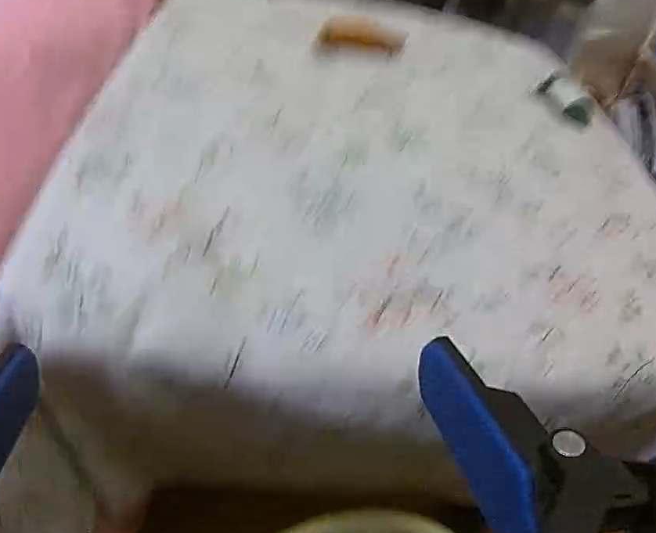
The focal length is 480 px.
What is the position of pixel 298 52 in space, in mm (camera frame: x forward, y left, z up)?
(408, 22, 194)

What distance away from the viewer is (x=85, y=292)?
18.9 cm

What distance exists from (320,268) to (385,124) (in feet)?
0.531

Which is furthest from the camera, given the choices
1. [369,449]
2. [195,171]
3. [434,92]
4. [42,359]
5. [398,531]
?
[434,92]

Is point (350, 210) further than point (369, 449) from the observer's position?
Yes

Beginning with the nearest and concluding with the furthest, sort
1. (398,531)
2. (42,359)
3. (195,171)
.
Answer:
1. (42,359)
2. (195,171)
3. (398,531)

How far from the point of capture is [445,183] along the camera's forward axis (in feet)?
1.036

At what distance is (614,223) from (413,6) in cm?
139.7

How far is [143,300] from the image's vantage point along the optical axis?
19.4cm

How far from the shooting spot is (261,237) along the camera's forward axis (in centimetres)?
24.0

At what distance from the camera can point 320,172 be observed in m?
0.290

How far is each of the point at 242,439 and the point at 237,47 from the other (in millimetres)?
324

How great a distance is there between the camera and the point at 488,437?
0.085 metres

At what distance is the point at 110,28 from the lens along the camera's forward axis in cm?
35.3

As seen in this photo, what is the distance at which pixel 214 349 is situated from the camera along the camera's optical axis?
19.3 cm

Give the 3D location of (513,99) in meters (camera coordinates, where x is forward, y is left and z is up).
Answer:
(0.446, -0.196, 0.162)

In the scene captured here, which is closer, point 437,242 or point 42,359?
point 42,359

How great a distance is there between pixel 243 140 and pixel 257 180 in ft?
0.136

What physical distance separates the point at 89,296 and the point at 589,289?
0.929 ft

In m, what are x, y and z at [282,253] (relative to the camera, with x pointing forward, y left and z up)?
(0.236, 0.022, 0.006)

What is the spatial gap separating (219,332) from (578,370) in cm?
18.7

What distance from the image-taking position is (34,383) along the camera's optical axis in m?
0.098
